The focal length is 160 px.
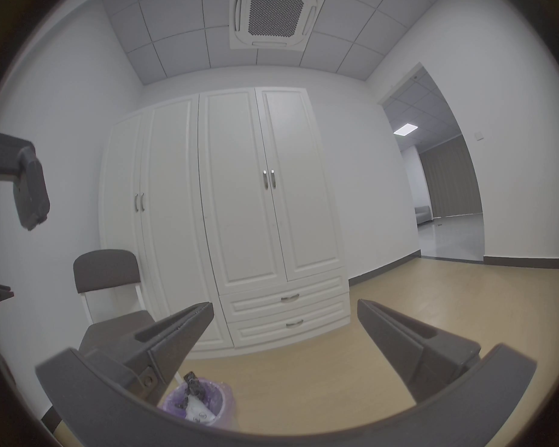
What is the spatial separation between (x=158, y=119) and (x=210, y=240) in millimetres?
910

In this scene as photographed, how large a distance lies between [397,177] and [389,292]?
149.1 centimetres

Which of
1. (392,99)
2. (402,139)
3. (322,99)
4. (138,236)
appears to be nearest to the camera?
(138,236)

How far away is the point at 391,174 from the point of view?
1.734 meters

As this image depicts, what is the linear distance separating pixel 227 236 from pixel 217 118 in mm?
748

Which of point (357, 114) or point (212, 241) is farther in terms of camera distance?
point (357, 114)

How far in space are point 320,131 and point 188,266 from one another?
5.740ft

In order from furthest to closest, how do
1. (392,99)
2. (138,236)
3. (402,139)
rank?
1. (402,139)
2. (392,99)
3. (138,236)

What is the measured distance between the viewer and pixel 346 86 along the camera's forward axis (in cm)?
170.9

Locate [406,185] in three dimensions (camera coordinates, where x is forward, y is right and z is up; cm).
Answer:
(178.7, 178.4, 53.9)

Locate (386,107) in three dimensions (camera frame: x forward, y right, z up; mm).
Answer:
(2416, 2243, 2454)

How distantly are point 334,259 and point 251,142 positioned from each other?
0.879 metres

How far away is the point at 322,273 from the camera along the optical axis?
0.907 metres

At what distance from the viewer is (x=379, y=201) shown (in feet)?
5.448

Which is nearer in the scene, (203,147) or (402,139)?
(203,147)

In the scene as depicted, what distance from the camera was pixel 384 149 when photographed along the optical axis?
1.741 metres

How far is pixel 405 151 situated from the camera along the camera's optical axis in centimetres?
381.9

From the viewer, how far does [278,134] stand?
90.7 cm

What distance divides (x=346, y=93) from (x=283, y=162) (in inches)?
74.14

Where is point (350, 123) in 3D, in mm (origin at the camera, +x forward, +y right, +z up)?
(1650, 876, 1246)

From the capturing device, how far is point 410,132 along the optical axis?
10.896ft

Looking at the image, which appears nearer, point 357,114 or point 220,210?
point 220,210

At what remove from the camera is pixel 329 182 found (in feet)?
3.098
